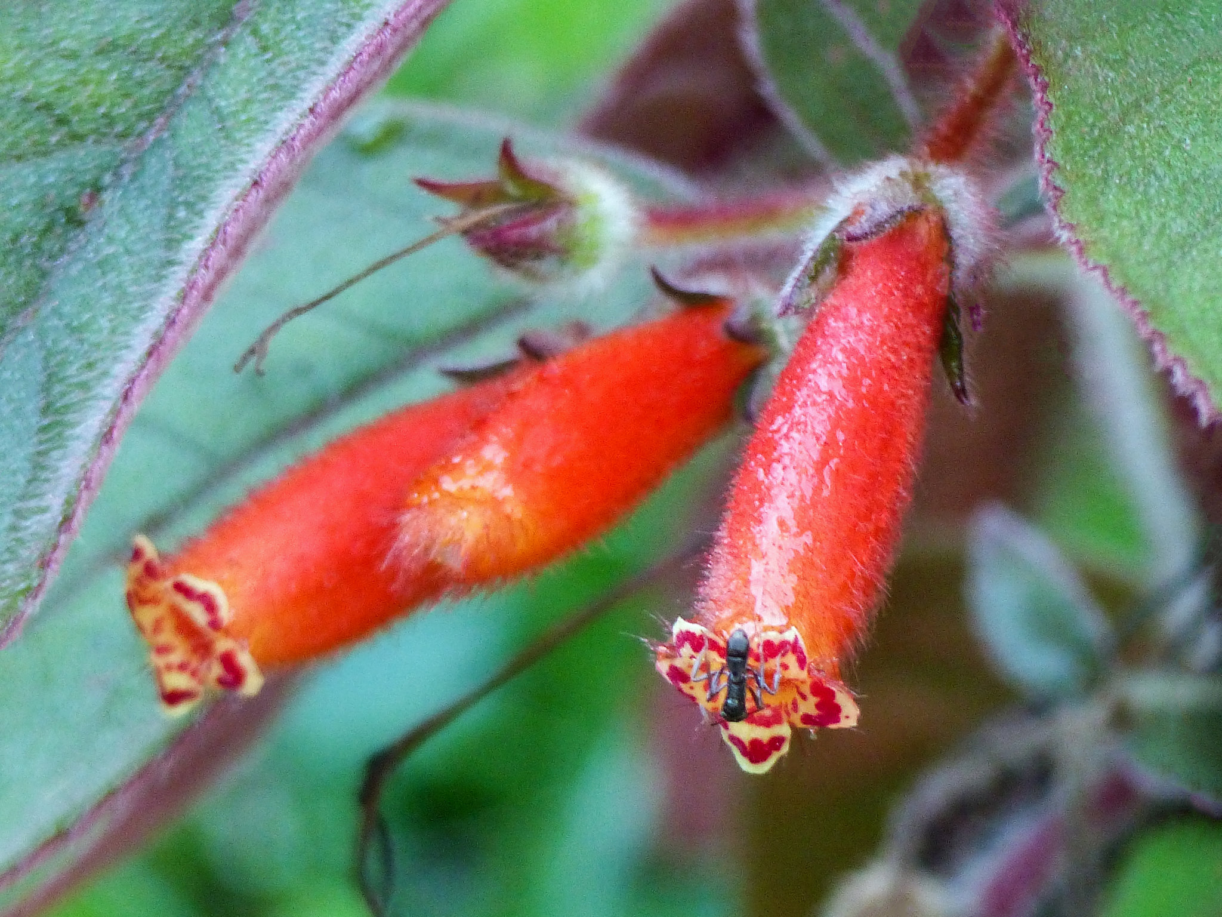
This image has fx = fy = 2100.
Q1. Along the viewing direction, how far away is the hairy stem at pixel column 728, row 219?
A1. ~127 mm

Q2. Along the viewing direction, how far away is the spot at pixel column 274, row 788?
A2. ~195 mm

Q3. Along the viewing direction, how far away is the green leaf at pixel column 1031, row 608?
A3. ~145 mm

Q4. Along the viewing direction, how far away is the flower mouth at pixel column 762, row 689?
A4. ~99 mm

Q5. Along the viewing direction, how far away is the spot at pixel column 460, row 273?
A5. ~140 mm

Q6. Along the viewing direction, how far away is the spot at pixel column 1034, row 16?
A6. ~102 mm

